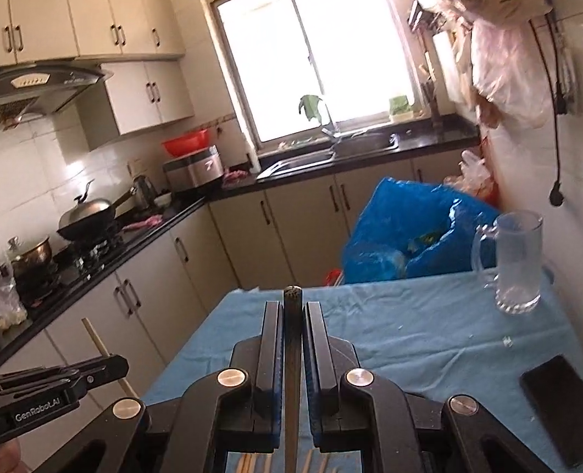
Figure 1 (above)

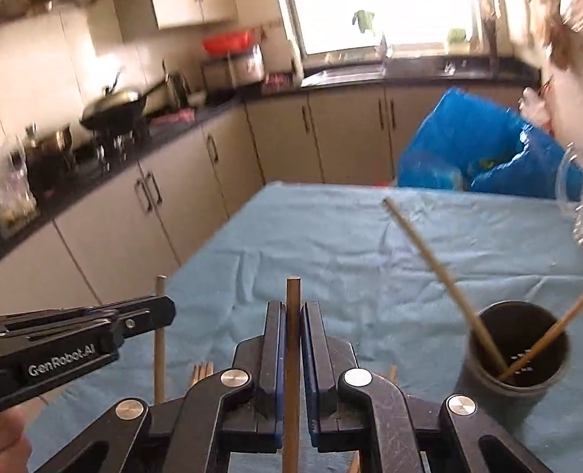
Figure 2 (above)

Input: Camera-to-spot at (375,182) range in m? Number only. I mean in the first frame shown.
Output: 1.51
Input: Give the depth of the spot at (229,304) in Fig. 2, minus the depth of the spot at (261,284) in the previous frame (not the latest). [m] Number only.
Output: -1.55
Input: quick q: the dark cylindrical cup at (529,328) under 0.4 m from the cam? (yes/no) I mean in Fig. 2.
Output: Yes
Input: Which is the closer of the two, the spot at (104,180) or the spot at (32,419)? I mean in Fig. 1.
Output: spot at (32,419)
